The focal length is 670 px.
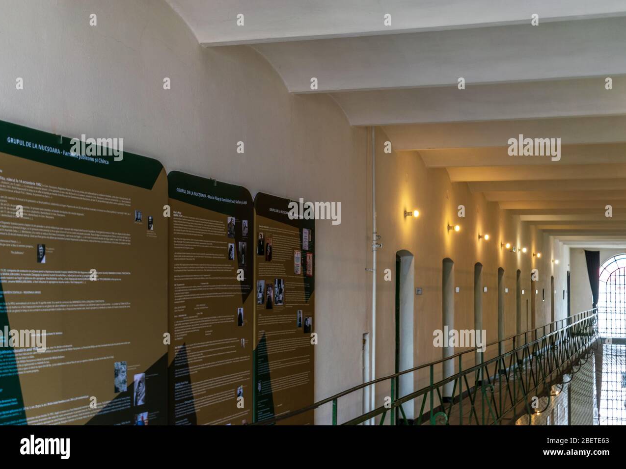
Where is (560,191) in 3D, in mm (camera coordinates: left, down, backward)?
(-4199, -736, -11403)

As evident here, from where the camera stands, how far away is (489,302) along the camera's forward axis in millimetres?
12812

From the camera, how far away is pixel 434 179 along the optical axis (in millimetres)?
9230

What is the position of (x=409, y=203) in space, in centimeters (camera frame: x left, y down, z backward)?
(-115, -37, -804)

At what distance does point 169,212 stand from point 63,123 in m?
0.79

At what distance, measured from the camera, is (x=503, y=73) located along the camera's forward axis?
15.0ft

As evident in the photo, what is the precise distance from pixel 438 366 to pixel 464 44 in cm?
593

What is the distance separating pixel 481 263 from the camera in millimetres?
12219

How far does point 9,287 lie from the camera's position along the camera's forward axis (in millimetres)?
2444

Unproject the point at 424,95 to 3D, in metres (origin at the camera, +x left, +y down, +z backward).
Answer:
(-0.95, -1.19, -5.74)

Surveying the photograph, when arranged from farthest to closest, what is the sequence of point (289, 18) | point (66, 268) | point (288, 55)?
point (288, 55), point (289, 18), point (66, 268)

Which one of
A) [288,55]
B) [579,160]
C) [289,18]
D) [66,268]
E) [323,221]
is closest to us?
[66,268]

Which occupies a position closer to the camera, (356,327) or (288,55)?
(288,55)

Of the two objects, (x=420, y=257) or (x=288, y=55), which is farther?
(x=420, y=257)

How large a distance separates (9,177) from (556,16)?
8.96 feet

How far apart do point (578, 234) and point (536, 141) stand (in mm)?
13981

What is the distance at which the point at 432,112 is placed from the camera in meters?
5.93

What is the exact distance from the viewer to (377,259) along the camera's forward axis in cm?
678

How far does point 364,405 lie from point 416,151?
3430 mm

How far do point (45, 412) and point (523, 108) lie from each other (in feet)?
15.1

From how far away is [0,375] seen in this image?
2.38 meters

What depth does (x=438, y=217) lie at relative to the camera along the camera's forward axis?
30.9 ft
